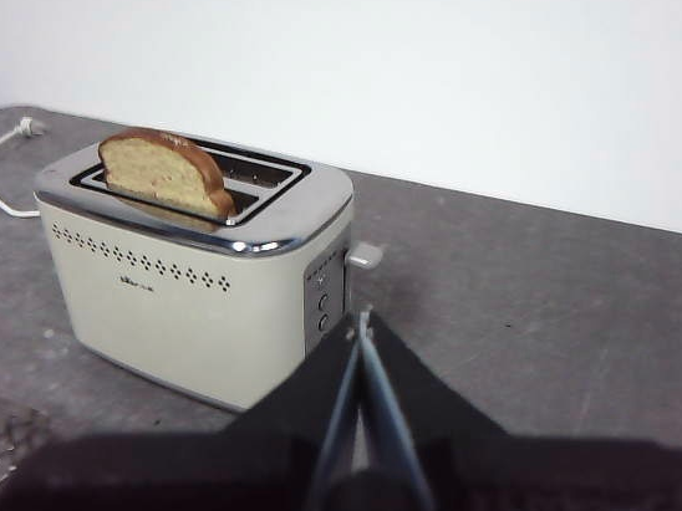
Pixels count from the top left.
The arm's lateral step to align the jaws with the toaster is 111 mm to the left.
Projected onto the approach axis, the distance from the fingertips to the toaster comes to 254 mm.
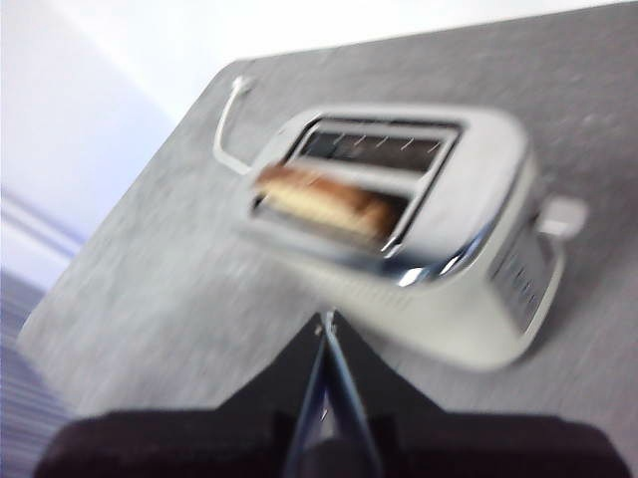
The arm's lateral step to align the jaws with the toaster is 81 mm to the right.
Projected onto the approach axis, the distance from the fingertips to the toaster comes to 143 mm.
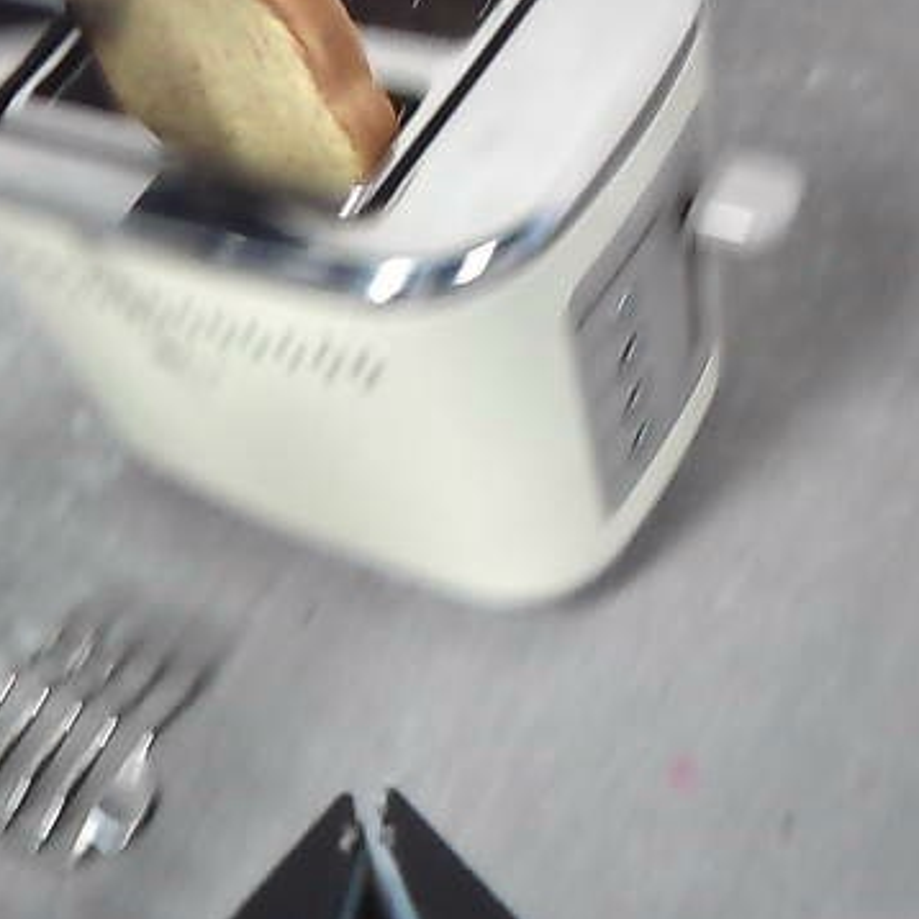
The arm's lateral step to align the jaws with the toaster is 19 mm to the right.
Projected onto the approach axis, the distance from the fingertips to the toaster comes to 213 mm.
